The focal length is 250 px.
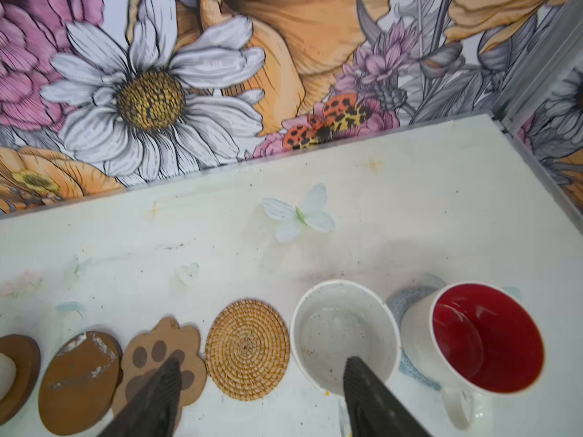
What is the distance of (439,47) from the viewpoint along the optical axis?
0.377 m

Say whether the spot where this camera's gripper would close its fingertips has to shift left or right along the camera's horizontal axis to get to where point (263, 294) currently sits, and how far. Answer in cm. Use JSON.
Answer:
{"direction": "left", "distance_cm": 2.7}

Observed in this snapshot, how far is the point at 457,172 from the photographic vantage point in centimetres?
40.5

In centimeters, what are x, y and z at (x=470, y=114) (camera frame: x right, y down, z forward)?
(30.1, -16.5, 46.9)

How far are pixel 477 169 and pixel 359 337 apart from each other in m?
0.301

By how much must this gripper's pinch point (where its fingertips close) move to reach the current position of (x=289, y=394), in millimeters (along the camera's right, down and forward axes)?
(9, 134, 182)

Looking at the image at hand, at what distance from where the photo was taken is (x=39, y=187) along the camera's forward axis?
412 millimetres

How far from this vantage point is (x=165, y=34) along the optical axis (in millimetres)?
279

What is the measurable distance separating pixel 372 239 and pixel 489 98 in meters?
0.331

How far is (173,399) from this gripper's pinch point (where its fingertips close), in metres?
0.031

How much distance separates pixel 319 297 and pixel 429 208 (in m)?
0.227

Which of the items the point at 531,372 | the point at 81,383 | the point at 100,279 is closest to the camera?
the point at 531,372

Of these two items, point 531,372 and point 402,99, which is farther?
point 402,99

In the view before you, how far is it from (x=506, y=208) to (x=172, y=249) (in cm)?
48.2

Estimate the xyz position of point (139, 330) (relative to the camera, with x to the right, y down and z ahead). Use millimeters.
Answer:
(-212, 145, 309)

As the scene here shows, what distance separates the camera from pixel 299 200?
0.396 m

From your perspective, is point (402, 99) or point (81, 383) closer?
point (81, 383)

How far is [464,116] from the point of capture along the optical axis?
0.464 m

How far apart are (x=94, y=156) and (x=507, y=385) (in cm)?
58.5

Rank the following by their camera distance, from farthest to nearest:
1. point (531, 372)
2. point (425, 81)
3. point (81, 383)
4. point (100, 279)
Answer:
1. point (425, 81)
2. point (100, 279)
3. point (81, 383)
4. point (531, 372)

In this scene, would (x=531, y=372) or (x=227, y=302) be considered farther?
(x=227, y=302)

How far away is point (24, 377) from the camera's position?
27.5 cm

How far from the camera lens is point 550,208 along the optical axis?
0.369 metres

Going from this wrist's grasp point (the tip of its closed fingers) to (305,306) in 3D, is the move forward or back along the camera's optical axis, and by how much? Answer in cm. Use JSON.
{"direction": "forward", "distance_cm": 14.8}

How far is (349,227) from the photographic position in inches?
14.54

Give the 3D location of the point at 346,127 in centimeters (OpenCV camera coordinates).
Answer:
(9.4, -15.0, 46.0)

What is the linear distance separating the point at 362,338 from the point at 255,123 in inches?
12.99
